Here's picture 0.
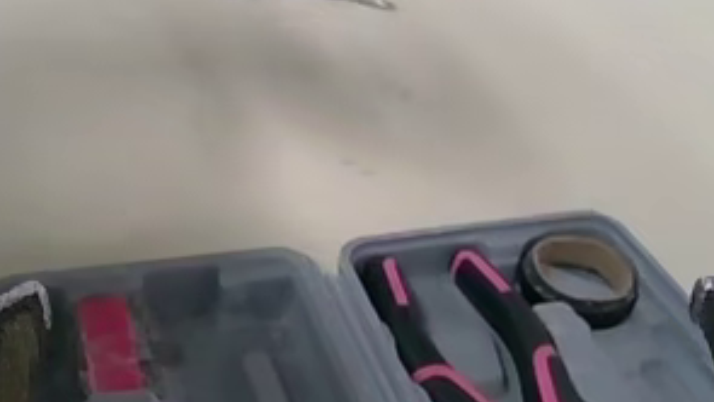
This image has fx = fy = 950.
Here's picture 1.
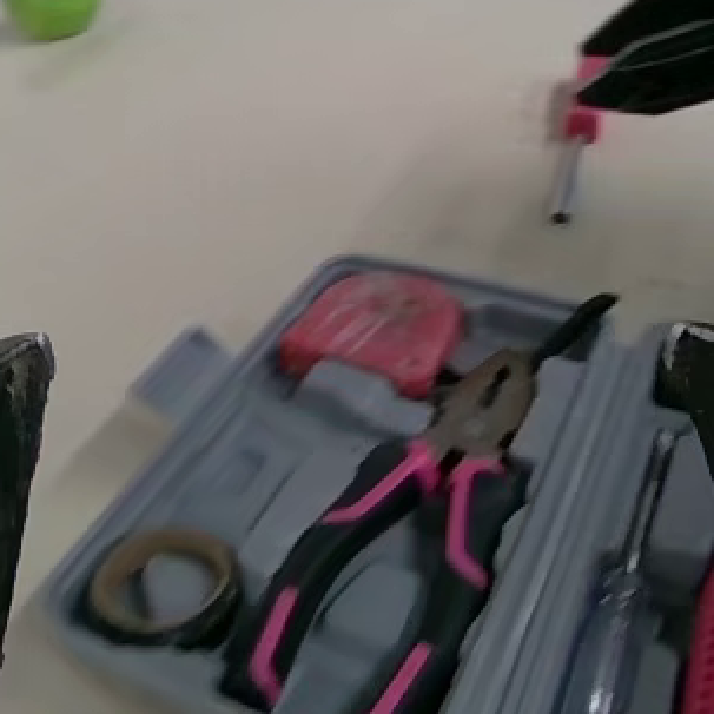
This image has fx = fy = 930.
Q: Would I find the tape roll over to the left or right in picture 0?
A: right
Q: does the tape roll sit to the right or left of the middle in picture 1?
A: left
